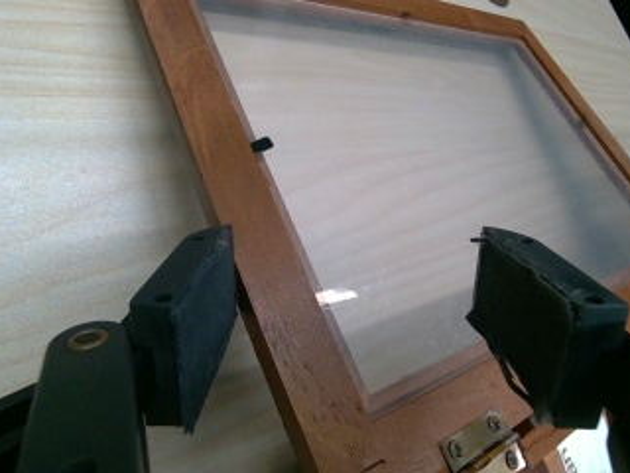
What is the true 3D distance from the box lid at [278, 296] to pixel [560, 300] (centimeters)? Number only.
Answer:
6.0
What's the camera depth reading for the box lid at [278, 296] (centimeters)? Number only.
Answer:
10.4
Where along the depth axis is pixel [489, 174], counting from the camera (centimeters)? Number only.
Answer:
23.5
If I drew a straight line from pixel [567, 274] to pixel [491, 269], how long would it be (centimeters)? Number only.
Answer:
1.9
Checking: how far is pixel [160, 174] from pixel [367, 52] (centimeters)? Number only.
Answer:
13.1
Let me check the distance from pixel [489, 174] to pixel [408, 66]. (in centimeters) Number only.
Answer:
7.4
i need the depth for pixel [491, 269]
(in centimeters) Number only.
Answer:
9.4
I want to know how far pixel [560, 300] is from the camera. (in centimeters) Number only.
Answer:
7.1
